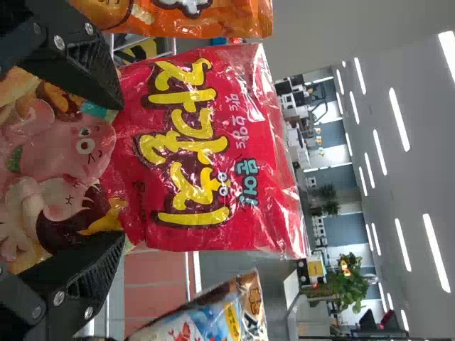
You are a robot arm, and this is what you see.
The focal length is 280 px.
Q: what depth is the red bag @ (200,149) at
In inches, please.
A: 6.3 inches
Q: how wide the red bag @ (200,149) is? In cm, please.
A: 11.2 centimetres
